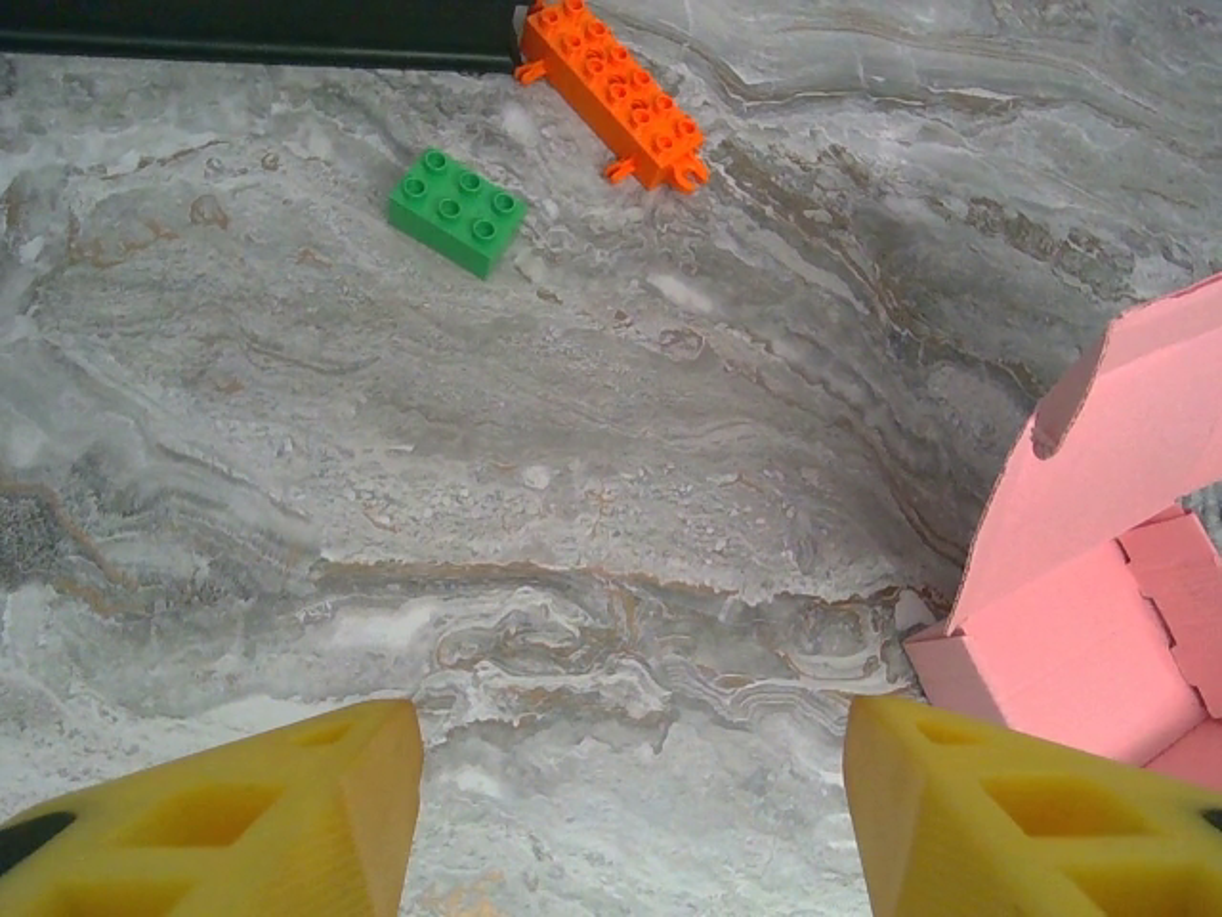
the paper box at (1079, 639) → the studded orange plastic brick at (569, 48) length: 371 mm
the green brick at (443, 205) width across: 50 mm
camera range to the paper box: 358 mm
